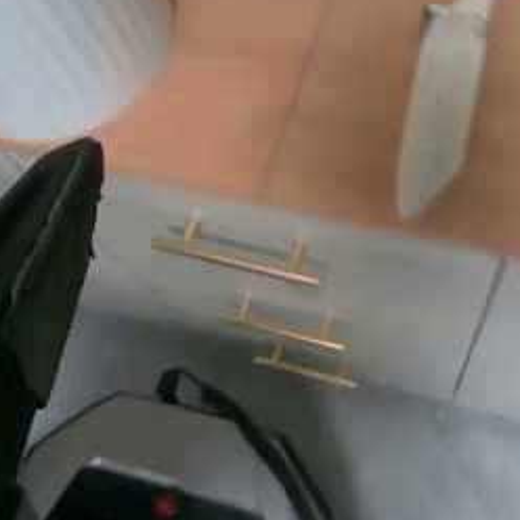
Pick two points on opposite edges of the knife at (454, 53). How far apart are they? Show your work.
Real size: about 4.0 cm
Edges: (419, 47), (483, 59)
Size in pixels = sqrt((483 - 419)^2 + (59 - 47)^2) = 65 px
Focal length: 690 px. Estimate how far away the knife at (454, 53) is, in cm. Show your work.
Distance = focal length * real size / size in pixels = 690 * 4.0 / 65 = 42.5 cm
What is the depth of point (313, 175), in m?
0.41
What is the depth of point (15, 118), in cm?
42.4
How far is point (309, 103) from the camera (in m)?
0.43
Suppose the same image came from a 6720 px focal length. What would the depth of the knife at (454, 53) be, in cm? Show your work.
Distance = focal length * real size / size in pixels = 6720 * 4.0 / 65 = 413.5 cm
